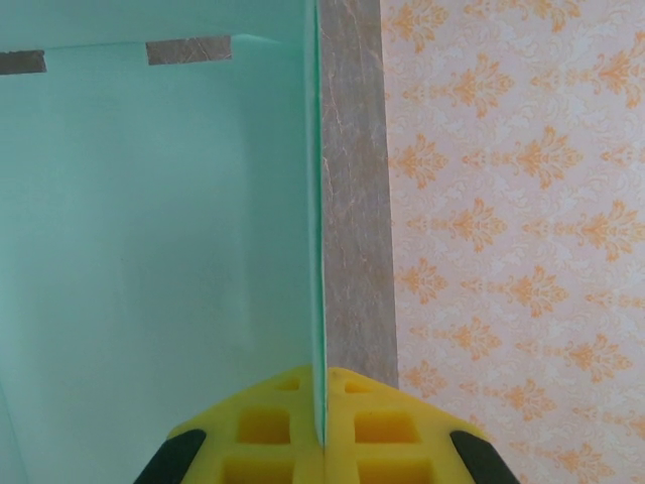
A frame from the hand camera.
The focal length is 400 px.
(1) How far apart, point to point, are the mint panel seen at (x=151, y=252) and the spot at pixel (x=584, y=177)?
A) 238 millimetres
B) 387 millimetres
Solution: B
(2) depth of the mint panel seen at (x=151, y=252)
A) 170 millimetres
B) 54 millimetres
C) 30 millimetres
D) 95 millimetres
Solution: A
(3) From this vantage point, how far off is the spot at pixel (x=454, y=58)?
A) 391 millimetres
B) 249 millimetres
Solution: A
